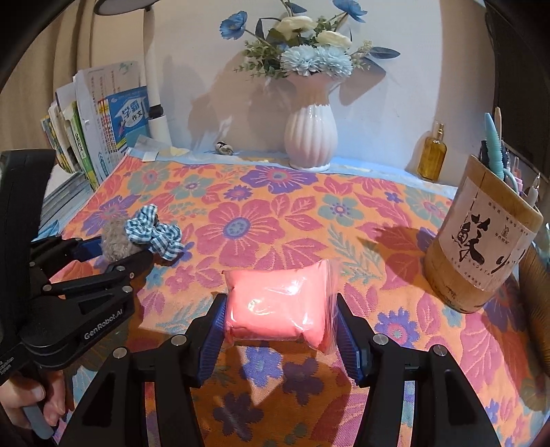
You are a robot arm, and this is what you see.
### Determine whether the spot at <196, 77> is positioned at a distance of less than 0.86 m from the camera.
Yes

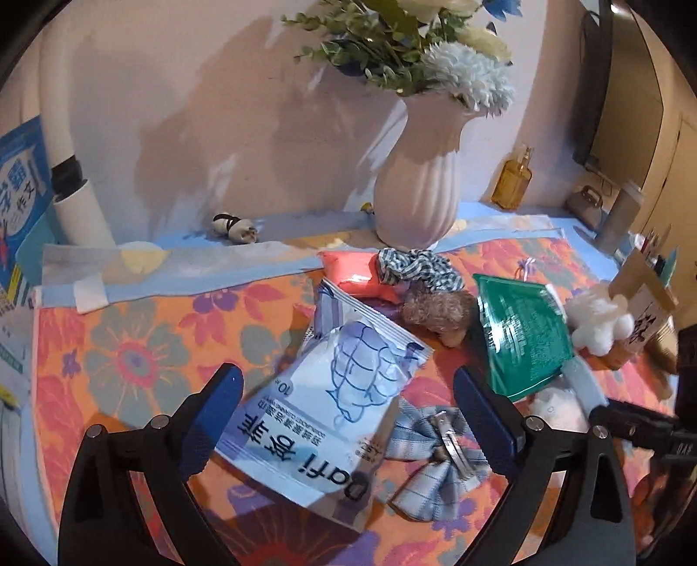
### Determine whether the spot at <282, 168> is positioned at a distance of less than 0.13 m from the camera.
No

